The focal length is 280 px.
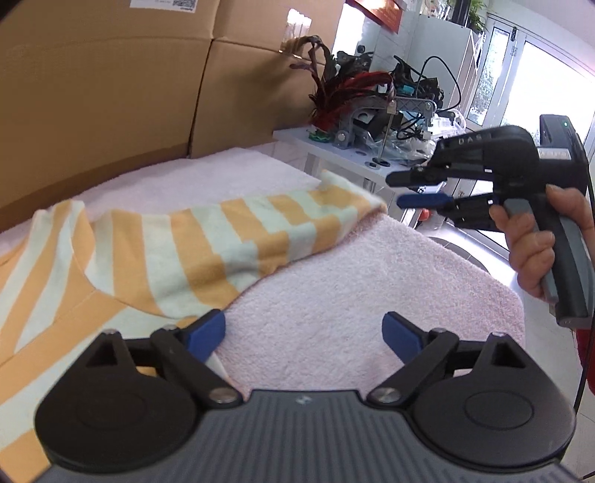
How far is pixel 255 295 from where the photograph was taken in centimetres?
18.1

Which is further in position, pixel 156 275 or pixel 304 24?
pixel 304 24

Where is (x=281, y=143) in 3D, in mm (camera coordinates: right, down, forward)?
(-47, -200, 505)

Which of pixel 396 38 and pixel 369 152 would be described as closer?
pixel 369 152

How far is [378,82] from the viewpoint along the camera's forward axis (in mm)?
359

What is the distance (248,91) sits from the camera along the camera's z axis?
35.6cm

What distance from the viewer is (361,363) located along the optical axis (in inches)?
6.07

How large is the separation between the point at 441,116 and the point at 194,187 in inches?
27.15

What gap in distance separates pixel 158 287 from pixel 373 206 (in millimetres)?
229

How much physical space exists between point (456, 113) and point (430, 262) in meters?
0.619

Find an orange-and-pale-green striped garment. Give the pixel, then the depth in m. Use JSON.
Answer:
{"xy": [156, 253], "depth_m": 0.184}

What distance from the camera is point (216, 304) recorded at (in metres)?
0.165

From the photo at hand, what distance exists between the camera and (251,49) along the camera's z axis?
304 mm

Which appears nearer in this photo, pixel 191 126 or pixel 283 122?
pixel 191 126

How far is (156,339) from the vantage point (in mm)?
81

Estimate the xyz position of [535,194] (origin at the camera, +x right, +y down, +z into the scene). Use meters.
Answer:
(0.164, -0.038, 0.144)

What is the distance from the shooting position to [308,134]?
0.491 meters

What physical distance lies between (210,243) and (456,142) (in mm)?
195
